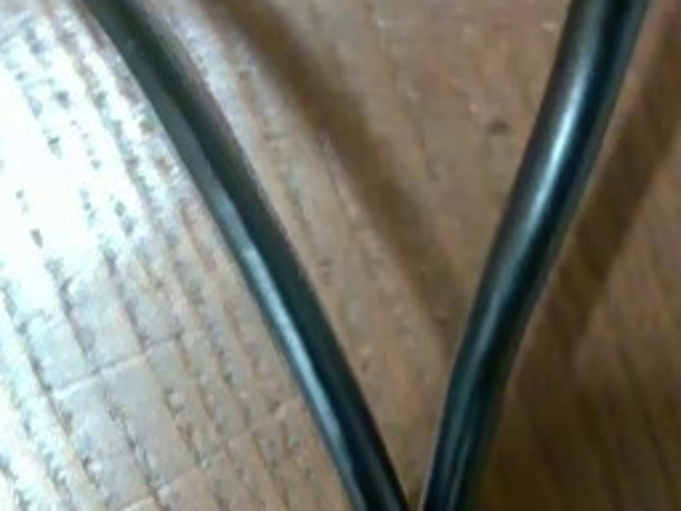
Along the camera's viewing axis, the spot at pixel (395, 381) is 9 cm out.
In this image, the depth of the spot at pixel (163, 299) is roughly 9 cm.
From where the picture was taken, the spot at pixel (264, 411) is about 9 cm away.
The spot at pixel (482, 65) and the spot at pixel (395, 381) sit about 3 cm from each other.
